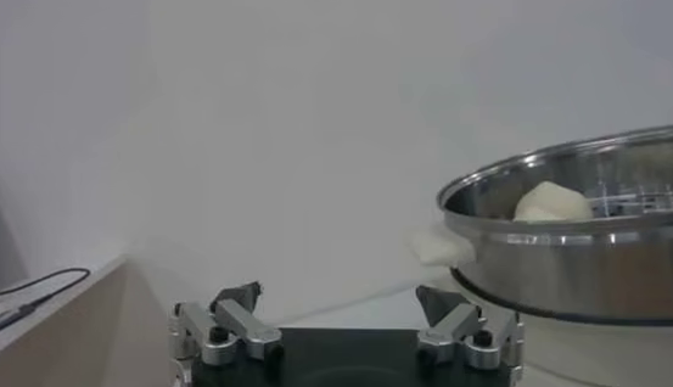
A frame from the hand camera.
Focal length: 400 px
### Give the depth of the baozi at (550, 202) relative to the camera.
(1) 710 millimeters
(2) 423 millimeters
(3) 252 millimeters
2

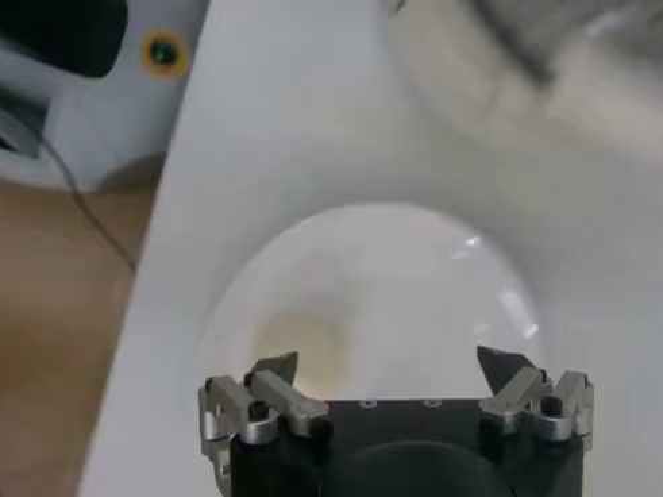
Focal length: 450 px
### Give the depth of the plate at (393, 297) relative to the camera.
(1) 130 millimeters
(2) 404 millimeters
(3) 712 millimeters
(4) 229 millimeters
2

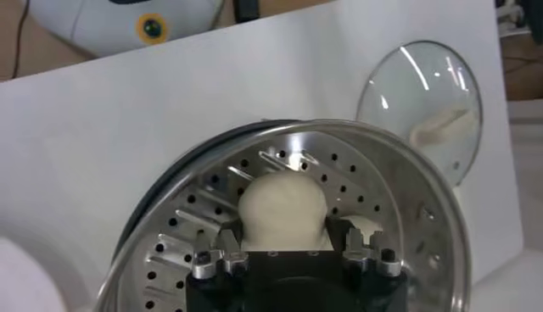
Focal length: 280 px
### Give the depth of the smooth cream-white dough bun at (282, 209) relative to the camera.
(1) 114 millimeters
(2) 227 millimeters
2

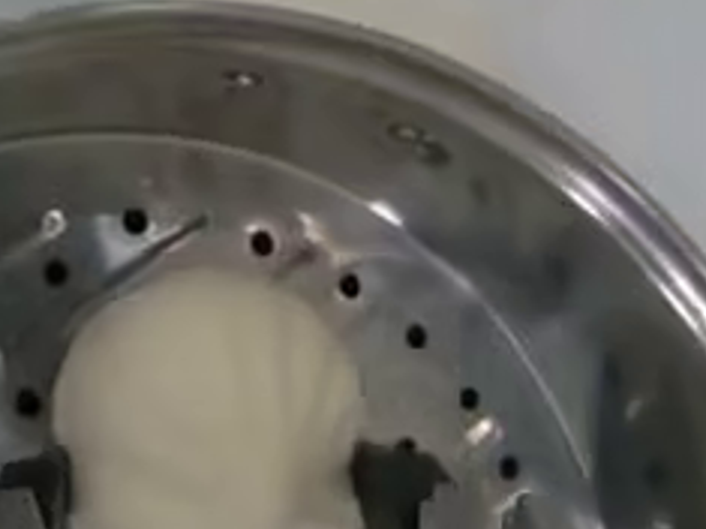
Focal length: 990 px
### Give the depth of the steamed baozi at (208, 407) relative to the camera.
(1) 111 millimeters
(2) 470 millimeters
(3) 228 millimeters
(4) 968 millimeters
3

